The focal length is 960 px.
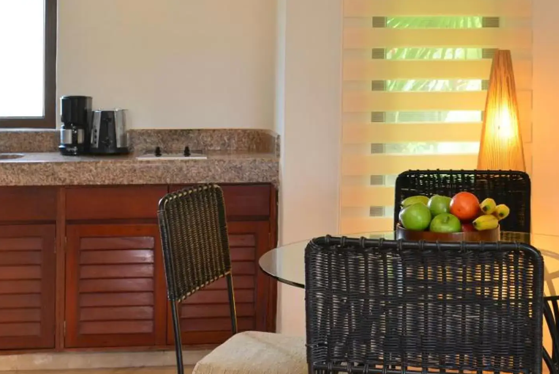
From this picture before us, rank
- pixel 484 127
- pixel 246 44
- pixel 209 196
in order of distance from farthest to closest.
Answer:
pixel 246 44 > pixel 484 127 > pixel 209 196

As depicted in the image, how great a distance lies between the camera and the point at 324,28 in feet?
12.2

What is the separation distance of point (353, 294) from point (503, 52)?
1.90 meters

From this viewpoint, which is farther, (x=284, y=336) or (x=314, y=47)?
(x=314, y=47)

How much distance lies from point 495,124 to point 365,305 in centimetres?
180

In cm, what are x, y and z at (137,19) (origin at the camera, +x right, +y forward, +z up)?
(-63, 432, 75)

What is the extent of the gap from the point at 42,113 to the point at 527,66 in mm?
2145

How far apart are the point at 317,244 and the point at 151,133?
2.55m

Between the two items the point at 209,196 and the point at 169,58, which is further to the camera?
the point at 169,58

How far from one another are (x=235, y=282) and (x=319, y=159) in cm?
62

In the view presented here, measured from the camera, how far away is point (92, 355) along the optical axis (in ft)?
13.1

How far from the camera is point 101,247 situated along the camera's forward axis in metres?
3.87

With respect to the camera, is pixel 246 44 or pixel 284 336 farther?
pixel 246 44

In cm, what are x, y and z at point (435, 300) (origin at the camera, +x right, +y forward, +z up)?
(30, 187, -22)

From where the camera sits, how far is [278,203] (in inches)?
153

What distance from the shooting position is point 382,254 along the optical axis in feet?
6.15

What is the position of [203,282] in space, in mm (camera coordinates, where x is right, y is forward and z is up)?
(-204, 2655, -258)

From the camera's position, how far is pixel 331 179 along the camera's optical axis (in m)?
3.76

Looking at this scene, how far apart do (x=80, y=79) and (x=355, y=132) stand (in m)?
1.35

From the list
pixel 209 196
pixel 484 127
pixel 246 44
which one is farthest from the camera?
pixel 246 44

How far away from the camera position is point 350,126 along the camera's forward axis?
12.3 feet

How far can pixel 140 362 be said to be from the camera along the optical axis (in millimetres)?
4027

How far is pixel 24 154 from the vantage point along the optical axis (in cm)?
427
